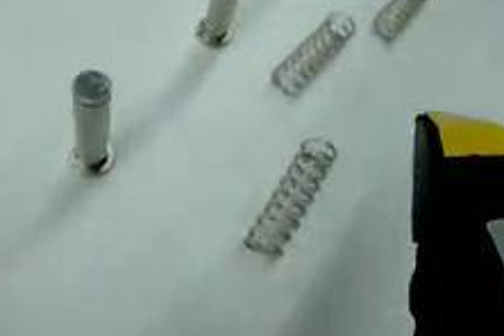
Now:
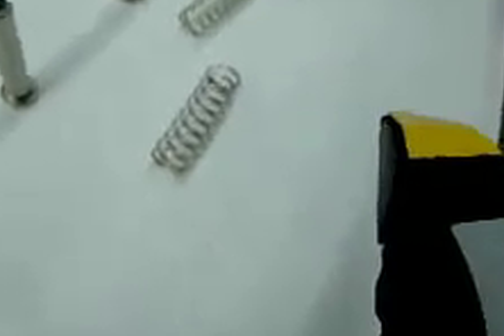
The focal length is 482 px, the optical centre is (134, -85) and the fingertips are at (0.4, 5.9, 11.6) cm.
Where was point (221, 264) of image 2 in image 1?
out of view
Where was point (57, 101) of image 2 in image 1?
[136, 167]
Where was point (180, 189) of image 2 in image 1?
[273, 276]
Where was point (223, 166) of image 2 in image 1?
[316, 252]
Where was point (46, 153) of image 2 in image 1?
[127, 228]
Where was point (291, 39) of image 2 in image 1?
[383, 103]
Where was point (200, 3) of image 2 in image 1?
[295, 60]
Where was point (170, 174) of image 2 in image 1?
[263, 259]
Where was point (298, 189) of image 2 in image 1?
[385, 274]
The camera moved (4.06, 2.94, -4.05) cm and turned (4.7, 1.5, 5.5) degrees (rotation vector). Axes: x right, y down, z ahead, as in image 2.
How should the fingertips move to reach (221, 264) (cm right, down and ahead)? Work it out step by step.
Match in image 1: out of view, so can't triangulate
Estimated depth: about 13.6 cm
Right of the camera: about 3.1 cm
Down from the camera: about 12.4 cm
From the fingertips = (right, down, depth) - fingertips = (3.1, 12.4, 13.6) - (0.4, 5.9, 11.6) = (2.7, 6.5, 2.0) cm
Is that point where the fingertips would close? no
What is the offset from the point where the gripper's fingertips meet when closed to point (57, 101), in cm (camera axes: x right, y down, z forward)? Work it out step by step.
Match in image 1: (136, 167)
Lens distortion: too large to triangulate
Estimated depth: about 19.7 cm
Right of the camera: about -3.3 cm
Down from the camera: about 8.1 cm
From the fingertips = (right, down, depth) - fingertips = (-3.3, 8.1, 19.7) - (0.4, 5.9, 11.6) = (-3.7, 2.2, 8.1) cm
Is that point where the fingertips would close? no
